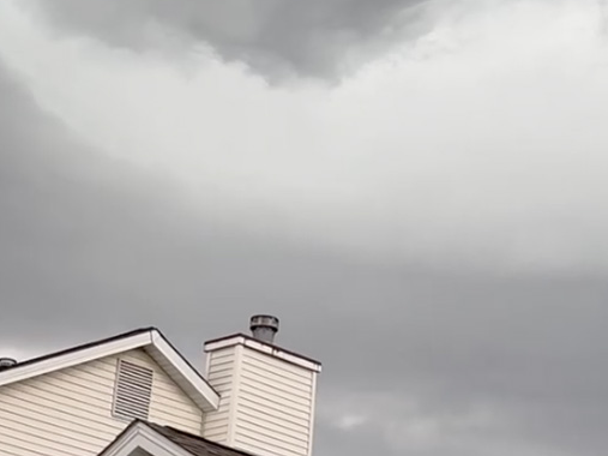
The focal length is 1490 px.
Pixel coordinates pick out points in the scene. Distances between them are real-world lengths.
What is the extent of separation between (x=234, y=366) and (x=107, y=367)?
2.31 meters

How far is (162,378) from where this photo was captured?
27.1 m

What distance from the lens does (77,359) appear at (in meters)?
25.6

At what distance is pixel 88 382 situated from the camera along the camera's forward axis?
26.1 m

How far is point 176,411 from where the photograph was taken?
88.6ft

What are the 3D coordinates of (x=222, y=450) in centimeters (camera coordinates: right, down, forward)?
(-87, 236, 1601)

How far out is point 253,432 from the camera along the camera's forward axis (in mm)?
27034

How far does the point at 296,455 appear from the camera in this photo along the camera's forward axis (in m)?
27.6

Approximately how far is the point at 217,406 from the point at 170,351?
1.40 metres

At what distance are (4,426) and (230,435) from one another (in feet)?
13.5

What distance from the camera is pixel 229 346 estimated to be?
1070 inches

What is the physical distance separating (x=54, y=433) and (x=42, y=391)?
2.42 feet

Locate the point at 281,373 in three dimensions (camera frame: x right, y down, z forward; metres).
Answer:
(-0.42, 2.68, 27.64)

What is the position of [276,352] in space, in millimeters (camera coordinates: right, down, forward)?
(-509, 2276, 27533)

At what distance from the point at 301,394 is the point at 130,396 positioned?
10.9 ft

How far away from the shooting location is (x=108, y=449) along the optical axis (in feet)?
52.1

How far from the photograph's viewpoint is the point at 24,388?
25.2m
